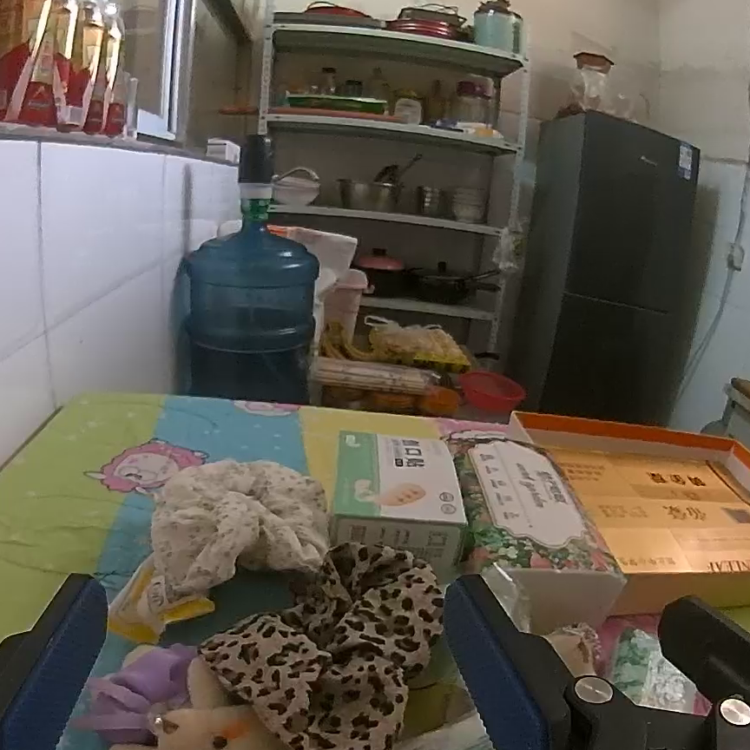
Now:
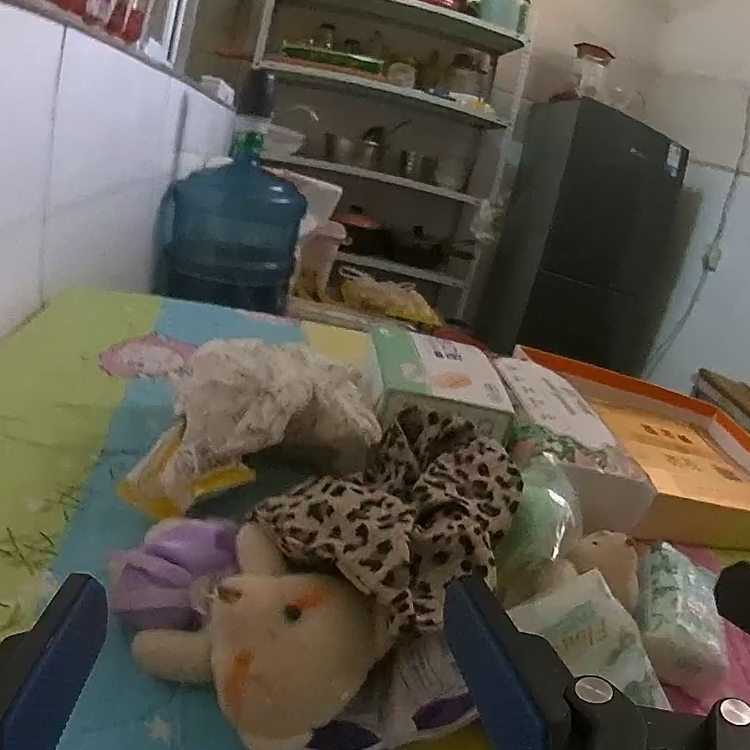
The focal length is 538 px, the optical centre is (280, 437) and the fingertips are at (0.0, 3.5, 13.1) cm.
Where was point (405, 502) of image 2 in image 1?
[321, 646]
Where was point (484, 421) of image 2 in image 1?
[436, 535]
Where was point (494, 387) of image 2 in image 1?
[449, 496]
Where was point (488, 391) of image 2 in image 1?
[442, 501]
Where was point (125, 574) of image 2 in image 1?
[98, 700]
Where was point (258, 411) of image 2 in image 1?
[207, 552]
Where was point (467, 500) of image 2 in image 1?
[384, 639]
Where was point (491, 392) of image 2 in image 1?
[446, 503]
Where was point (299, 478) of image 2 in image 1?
[252, 608]
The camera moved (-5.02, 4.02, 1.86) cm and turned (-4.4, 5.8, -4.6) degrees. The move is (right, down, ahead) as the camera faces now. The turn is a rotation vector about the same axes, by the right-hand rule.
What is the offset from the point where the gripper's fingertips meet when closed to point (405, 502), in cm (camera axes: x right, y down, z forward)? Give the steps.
In image 1: (321, 646)
Lens distortion: small
Without the rotation = (321, 646) rotated by (4.4, -5.8, 4.6) degrees = (251, 600)
Shift in x = 251 - 405 = -154 px
Pixels from centre = 251 - 280 = -29 px
Depth = (focal length · move right - pixels from centre · move ahead) / shift = (538 · (-5.02) - (-29) · 1.86) / (-154) = (-2700.76 - (-53.94)) / (-154) = -2646.82 / (-154) = 17.2 cm
Right of the camera = (x - centre x) · depth / focal length = (405 - 280) · 17.2 / 538 = 4.0 cm
Down from the camera = (y - centre y) · depth / focal length = (502 - 437) · 17.2 / 538 = 2.1 cm
From the fingertips = (right, down, depth) - fingertips = (4.0, 2.1, 17.2) - (0.0, 3.5, 13.1) = (4.0, -1.4, 4.1) cm
Would the fingertips close on that exact spot? no
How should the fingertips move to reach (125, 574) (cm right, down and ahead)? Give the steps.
In image 1: (98, 700)
Lens distortion: too large to triangulate
Estimated depth ≈ 17.7 cm
Right of the camera ≈ -5.4 cm
Down from the camera ≈ 4.8 cm
From the fingertips = (right, down, depth) - fingertips = (-5.4, 4.8, 17.7) - (0.0, 3.5, 13.1) = (-5.4, 1.3, 4.6) cm
Would the fingertips close on that exact spot? no
